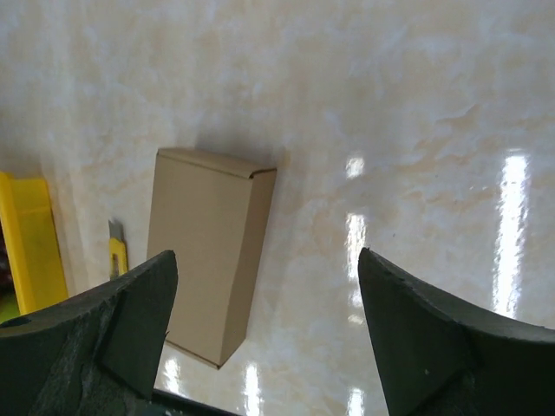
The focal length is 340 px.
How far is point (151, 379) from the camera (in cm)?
11.6
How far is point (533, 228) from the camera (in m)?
0.235
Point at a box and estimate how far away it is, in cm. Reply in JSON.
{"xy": [211, 198], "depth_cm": 27.4}
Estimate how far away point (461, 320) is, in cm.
7.6
